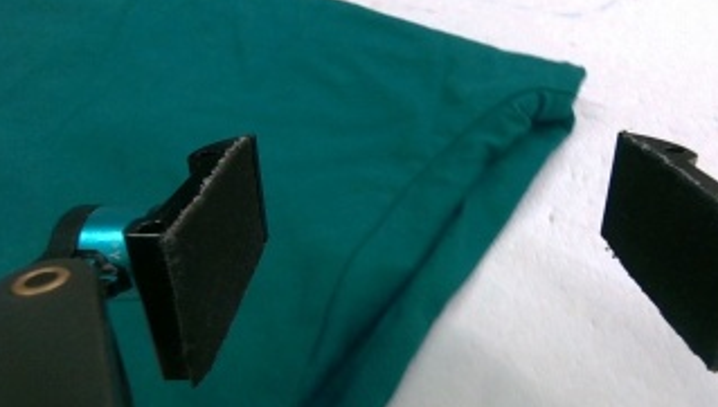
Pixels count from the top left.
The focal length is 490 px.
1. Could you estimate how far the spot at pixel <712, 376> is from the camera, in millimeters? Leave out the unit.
128
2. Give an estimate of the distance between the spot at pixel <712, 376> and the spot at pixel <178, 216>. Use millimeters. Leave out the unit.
142
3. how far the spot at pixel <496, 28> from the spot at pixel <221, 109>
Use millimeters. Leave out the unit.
146
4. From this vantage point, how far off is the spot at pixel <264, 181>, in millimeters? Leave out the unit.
183
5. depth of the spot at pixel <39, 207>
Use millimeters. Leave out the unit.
189
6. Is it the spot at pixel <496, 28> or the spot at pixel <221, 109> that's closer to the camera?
spot at pixel <221, 109>
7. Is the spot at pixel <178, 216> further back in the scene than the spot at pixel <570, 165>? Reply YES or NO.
NO
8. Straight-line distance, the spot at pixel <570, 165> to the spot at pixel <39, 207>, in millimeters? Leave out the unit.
200
